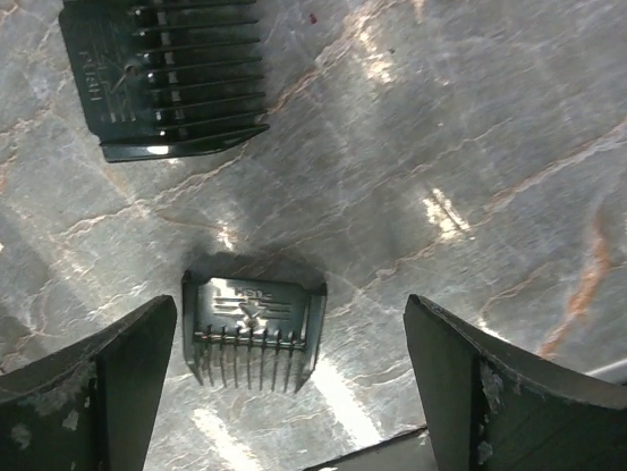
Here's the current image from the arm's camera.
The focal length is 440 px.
[request] I'm checking: the larger comb at <163, 61> further than 0.3 meters from the camera?
[reply] no
[request] Find a small comb attachment. Give the pixel, then the depth in metres.
[reply] <254, 327>, 0.15 meters
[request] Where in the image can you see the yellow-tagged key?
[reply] yellow-tagged key not visible
